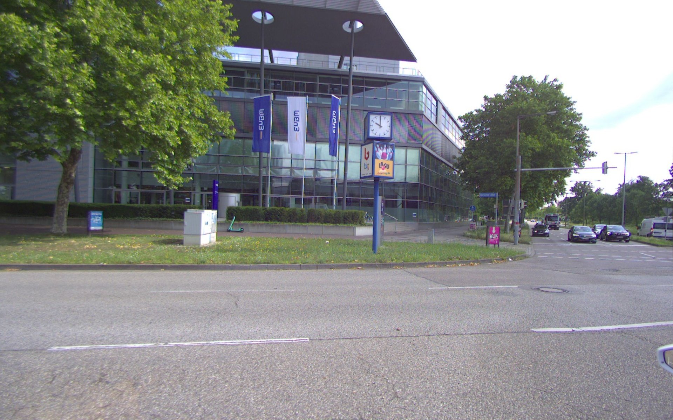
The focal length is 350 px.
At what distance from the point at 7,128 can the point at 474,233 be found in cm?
3518

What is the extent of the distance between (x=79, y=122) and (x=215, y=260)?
6.68 meters

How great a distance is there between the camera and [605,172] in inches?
1031

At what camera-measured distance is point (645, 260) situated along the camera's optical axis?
20.4 metres

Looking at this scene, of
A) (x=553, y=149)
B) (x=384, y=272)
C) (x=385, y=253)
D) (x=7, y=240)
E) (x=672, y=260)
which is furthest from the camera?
(x=553, y=149)

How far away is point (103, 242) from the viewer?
1678 centimetres

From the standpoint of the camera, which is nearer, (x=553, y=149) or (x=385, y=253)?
(x=385, y=253)

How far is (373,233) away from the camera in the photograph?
89.2ft

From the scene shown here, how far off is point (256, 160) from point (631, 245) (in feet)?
127

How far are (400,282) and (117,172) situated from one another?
120 feet

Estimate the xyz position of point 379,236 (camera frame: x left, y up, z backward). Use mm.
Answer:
(-3309, -1899, -28308)

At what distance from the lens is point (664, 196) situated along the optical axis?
2553 inches

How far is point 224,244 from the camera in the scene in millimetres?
16100

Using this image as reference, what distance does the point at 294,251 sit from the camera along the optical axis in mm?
15709

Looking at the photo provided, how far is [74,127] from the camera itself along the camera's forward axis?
13.7 metres

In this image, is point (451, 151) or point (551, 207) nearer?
point (451, 151)

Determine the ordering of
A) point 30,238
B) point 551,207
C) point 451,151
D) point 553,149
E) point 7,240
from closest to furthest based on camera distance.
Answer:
point 7,240
point 30,238
point 553,149
point 451,151
point 551,207

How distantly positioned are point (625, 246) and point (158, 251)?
39.0m

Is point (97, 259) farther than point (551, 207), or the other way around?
point (551, 207)

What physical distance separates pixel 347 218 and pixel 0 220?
23.5 m

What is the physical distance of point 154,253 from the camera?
1370 cm

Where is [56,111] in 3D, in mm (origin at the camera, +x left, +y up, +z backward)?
(10092, 3470, -12329)

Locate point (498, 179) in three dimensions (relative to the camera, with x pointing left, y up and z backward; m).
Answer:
(-15.55, 3.10, -33.59)
